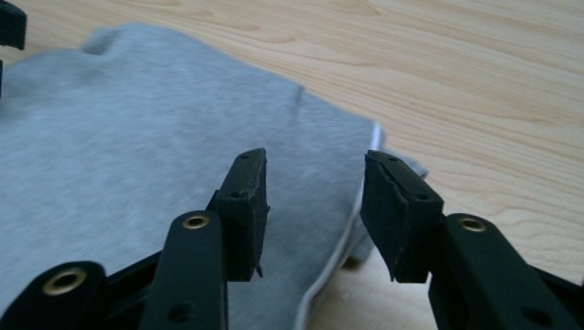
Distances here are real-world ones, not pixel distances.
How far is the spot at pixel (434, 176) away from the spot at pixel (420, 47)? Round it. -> 11 centimeters
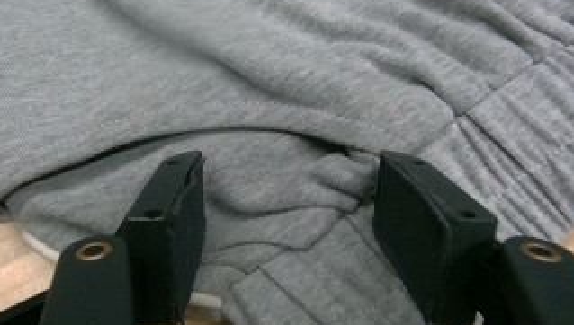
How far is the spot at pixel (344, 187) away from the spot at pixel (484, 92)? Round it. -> 6 centimeters
